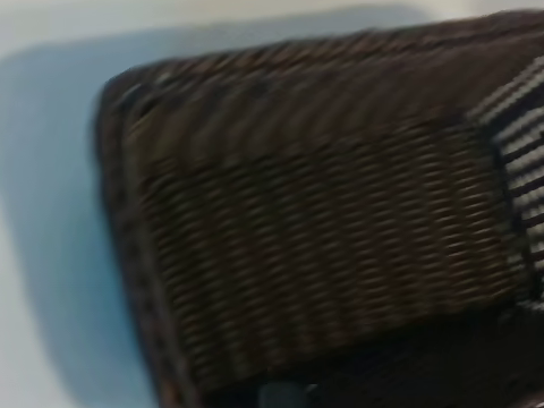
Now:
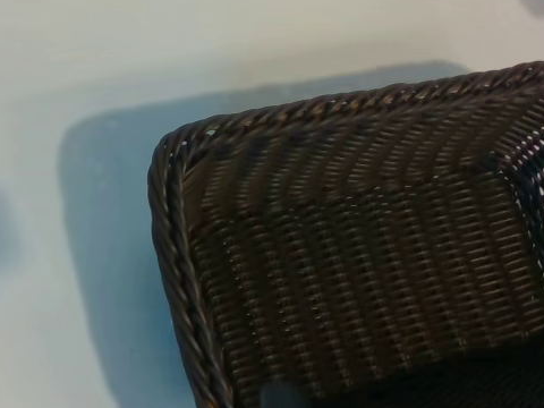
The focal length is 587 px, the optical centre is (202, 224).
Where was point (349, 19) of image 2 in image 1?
out of view
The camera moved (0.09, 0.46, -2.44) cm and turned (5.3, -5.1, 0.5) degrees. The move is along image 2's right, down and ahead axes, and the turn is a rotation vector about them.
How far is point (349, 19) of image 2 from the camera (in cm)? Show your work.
Same point in image 1: out of view, so can't triangulate
Depth ≈ 32.9 cm
